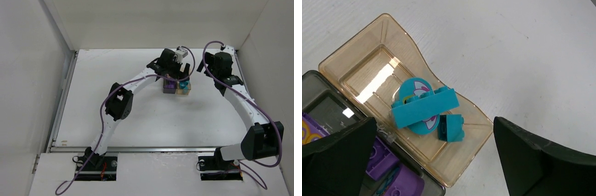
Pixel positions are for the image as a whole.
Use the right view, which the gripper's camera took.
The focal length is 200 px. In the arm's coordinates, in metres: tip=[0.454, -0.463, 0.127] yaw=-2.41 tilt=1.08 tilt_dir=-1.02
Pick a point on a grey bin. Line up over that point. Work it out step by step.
Grey bin: pixel (313, 89)
Going straight down, the gripper lands at: (416, 124)
Gap right in the image: about -0.097 m
Gap up in the image: about 0.030 m
Image right, in the arm's axes = (cos(yaw), sin(yaw)) = (cos(-2.41), sin(-2.41)) = (-0.744, -0.668)
Image up, in the arm's axes = (-sin(yaw), cos(yaw)) = (0.668, -0.744)
Move = gap right * image right + gap up * image up = -0.097 * (-0.744, -0.668) + 0.030 * (0.668, -0.744) = (0.092, 0.042) m
New position = tip + move = (0.454, -0.463) + (0.092, 0.042) = (0.546, -0.421) m
Length of the move = sqrt(0.092^2 + 0.042^2) = 0.101 m
Lined up before the move (within 0.02 m)? 0.101 >= 0.02, so no
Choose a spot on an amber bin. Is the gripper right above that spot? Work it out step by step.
Amber bin: pixel (358, 51)
Going straight down, the gripper lands at: (416, 124)
Gap right in the image: about -0.061 m
Gap up in the image: about 0.073 m
Image right, in the arm's axes = (cos(yaw), sin(yaw)) = (cos(-2.41), sin(-2.41)) = (-0.744, -0.668)
Image up, in the arm's axes = (-sin(yaw), cos(yaw)) = (0.668, -0.744)
Move = gap right * image right + gap up * image up = -0.061 * (-0.744, -0.668) + 0.073 * (0.668, -0.744) = (0.094, -0.014) m
New position = tip + move = (0.454, -0.463) + (0.094, -0.014) = (0.548, -0.477) m
Length of the move = sqrt(0.094^2 + (-0.014)^2) = 0.095 m
Lined up (within 0.02 m)? 0.095 >= 0.02, so no
